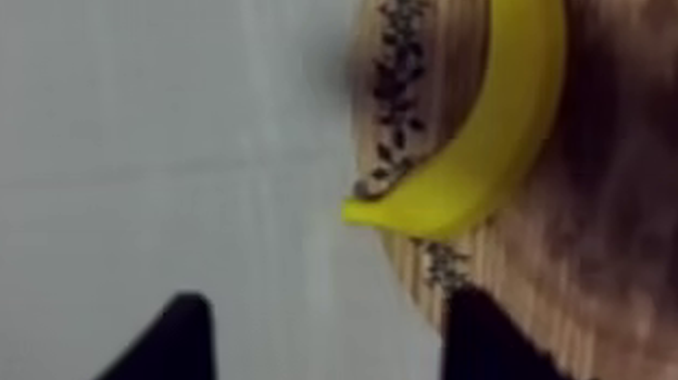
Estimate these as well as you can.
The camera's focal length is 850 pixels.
[request] How far from the camera would you say point x=29, y=163 is in inches? No need to be exact. Answer in a sentence.
[reply] That's 19 in.
[request] how far is point x=327, y=59 from point x=29, y=163 in real life
Answer in inches. No need to be exact. Tell me briefly.
[reply] 9 in
[request] Need depth of point x=298, y=235 from the camera. Answer in inches. No need to be exact. Tell me briefly.
[reply] Roughly 16 in.
